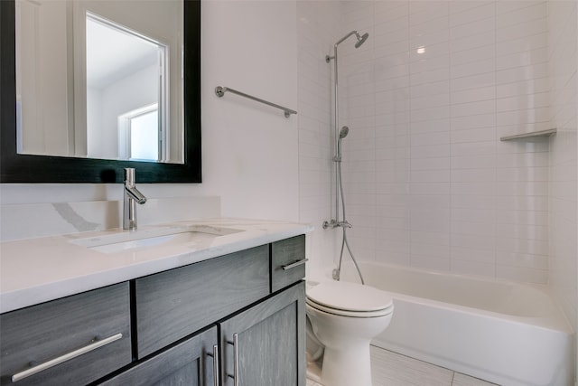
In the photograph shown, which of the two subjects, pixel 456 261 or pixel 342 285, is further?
pixel 456 261

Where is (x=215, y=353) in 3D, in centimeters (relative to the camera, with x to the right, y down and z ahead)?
(-18, 39, 72)

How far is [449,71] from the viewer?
214 centimetres

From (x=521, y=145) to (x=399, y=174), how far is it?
78 centimetres

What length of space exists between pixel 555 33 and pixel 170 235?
2251 millimetres

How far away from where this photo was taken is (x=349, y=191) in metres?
2.58

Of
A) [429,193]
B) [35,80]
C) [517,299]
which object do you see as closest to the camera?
[35,80]

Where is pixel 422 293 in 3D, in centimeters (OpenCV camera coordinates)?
(99, 75, 221)

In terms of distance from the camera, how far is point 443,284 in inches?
84.4

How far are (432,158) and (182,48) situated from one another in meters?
1.84

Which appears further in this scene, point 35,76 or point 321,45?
point 321,45

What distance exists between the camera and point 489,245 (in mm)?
2021

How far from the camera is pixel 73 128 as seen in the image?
3.04 feet

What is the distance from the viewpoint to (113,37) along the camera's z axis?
3.43ft

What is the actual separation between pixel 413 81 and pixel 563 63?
2.98 feet

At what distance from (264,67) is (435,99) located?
52.4 inches

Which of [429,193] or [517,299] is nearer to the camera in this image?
[517,299]

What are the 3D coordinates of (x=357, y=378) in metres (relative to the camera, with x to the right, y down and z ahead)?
(0.33, 0.90, 1.44)

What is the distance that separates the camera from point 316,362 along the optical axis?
169 cm

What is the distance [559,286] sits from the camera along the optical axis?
160 cm

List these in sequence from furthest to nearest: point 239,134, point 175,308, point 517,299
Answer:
point 517,299, point 239,134, point 175,308

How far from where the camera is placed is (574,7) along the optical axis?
1299 millimetres

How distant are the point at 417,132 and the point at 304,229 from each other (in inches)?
65.2
